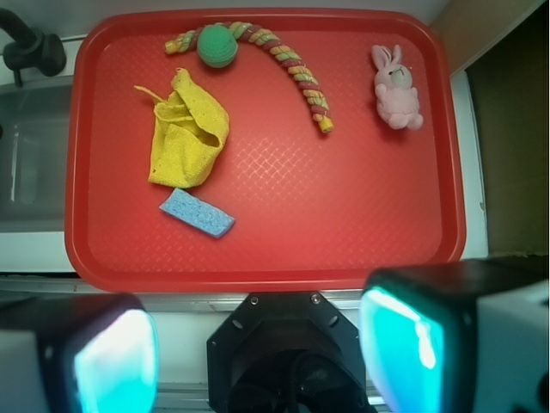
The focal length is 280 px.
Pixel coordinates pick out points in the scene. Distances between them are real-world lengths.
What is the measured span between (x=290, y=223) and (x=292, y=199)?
0.02 meters

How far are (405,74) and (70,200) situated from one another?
0.35 meters

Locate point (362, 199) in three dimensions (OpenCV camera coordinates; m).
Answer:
(0.104, -0.012, 0.290)

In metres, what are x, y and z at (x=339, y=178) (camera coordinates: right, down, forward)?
(0.080, -0.033, 0.291)

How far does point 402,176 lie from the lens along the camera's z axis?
0.29 metres

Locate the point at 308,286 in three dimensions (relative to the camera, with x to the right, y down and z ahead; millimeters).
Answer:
(46, 73, 272)

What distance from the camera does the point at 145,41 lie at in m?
0.30

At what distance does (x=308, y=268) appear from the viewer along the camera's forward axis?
0.28 m

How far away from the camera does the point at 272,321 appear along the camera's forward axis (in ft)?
0.80

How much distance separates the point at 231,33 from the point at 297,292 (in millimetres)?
264

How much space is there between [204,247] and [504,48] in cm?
36.6

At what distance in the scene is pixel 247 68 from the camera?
0.30 meters

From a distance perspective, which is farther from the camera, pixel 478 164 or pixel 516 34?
pixel 478 164

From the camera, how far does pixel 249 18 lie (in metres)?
0.30

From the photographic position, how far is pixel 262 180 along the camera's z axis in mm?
289

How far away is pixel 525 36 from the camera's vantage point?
0.23m

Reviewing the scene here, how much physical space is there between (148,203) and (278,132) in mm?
152

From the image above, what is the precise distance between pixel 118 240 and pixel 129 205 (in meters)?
0.04

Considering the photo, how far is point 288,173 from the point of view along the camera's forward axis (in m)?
0.29
